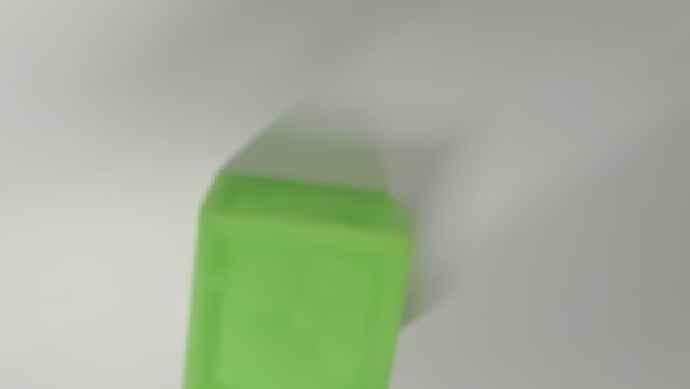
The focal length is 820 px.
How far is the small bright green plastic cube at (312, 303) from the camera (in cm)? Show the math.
True span ≈ 5.2 cm
Endpoints: (194, 290), (400, 314)
Span in the image = √((400 - 194)² + (314 - 290)²) = 207 px
Depth = focal length × true span / span in the image = 820 × 5.2 / 207 = 20.6 cm
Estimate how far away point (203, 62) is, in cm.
23.9
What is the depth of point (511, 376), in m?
0.267
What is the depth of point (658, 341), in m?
0.263
